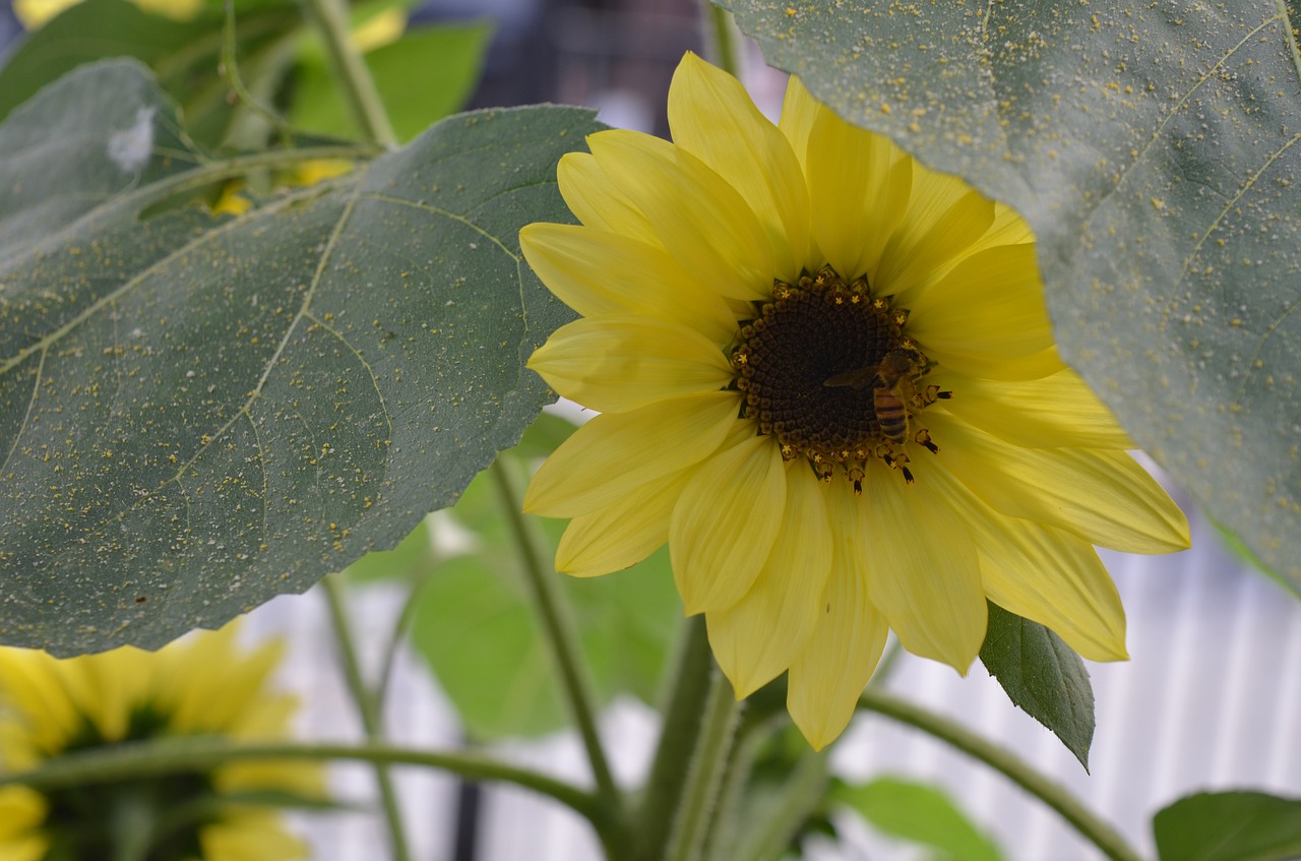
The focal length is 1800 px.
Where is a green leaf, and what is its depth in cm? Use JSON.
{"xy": [512, 637], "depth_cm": 67.7}
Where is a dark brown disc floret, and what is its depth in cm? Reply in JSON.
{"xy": [832, 373], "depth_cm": 32.5}
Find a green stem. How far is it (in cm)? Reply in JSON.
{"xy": [556, 631], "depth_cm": 40.9}
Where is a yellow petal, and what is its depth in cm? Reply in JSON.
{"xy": [838, 631], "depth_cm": 29.0}
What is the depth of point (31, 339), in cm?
31.9
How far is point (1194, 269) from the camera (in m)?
0.24
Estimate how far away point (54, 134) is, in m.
0.38
